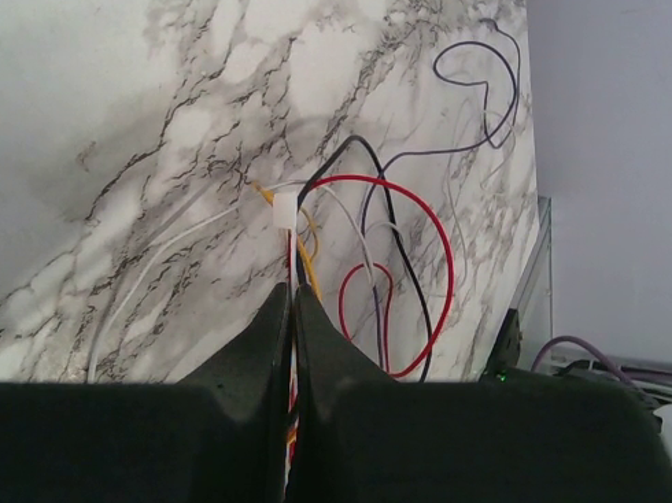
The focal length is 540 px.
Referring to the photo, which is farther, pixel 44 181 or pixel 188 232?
pixel 188 232

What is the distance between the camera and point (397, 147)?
0.318m

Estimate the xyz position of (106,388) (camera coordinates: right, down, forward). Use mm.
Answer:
(-15, 9, 34)

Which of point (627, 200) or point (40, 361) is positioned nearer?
point (40, 361)

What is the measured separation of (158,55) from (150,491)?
16.0cm

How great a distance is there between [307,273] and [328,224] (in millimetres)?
28

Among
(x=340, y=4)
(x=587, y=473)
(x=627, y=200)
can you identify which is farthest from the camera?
(x=627, y=200)

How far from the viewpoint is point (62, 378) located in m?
0.148

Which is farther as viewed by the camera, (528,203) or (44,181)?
(528,203)

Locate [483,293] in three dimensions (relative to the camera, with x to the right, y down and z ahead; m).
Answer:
(0.135, 0.039, 0.505)

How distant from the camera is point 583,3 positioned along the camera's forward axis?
589 mm

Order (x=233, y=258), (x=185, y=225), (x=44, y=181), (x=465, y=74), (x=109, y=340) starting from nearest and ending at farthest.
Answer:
(x=44, y=181), (x=109, y=340), (x=185, y=225), (x=233, y=258), (x=465, y=74)

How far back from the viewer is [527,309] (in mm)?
674

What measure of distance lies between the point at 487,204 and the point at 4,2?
42.4cm

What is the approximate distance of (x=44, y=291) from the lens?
0.141 m

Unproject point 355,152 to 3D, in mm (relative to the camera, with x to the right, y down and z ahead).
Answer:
(10, -51, 278)

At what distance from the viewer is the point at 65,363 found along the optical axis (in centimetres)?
14.9

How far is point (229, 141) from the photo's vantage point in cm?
19.6

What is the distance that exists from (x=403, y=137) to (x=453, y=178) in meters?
0.093

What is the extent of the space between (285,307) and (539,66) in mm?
628

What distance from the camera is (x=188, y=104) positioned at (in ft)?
0.579

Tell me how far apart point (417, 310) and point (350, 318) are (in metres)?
0.093

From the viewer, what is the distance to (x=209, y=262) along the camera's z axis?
19.4 cm
